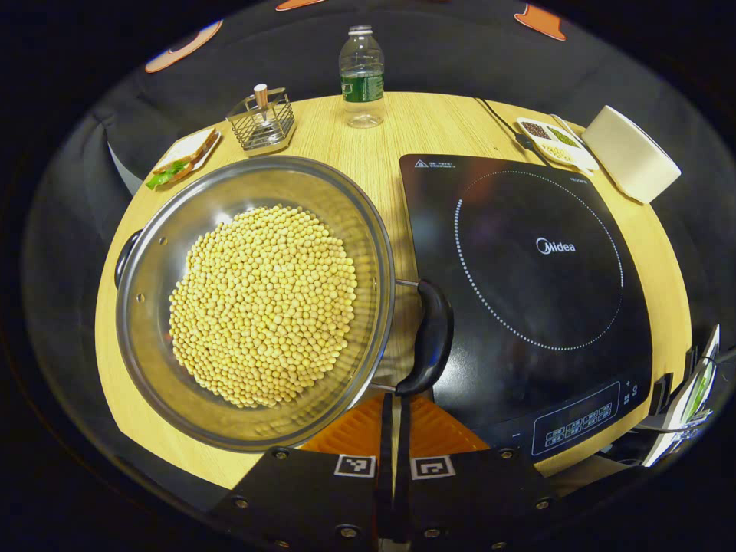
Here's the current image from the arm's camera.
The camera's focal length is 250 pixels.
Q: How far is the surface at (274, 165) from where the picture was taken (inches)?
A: Estimated at 7.9 inches.
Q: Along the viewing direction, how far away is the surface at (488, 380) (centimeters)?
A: Estimated at 13.6 centimeters.
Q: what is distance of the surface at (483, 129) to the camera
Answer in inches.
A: It's 12.1 inches away.
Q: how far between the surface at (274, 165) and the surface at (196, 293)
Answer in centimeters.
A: Straight line: 16.3 centimeters.
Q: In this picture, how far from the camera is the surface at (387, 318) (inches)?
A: Close to 5.4 inches.
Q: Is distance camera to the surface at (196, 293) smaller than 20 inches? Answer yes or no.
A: Yes
